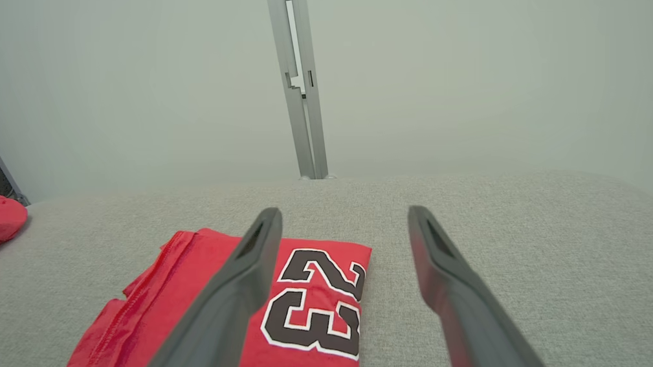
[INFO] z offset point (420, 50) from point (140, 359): 44.7 cm
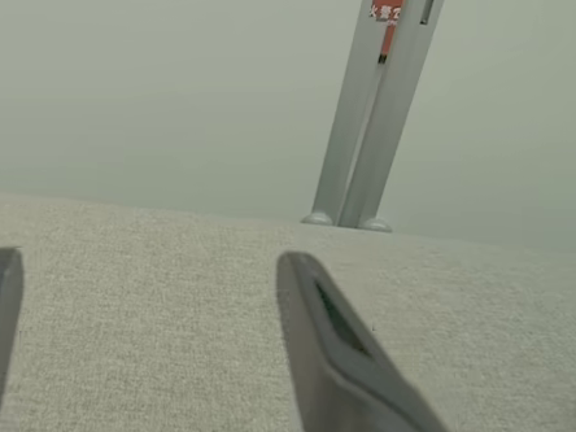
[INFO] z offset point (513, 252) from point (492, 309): 9.0 cm
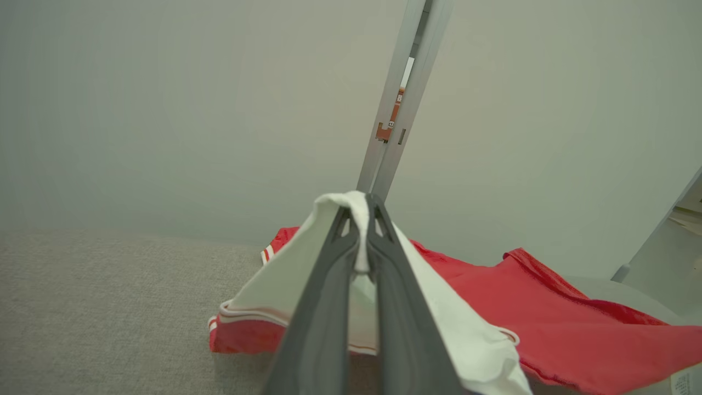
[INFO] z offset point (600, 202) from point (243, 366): 54.6 cm
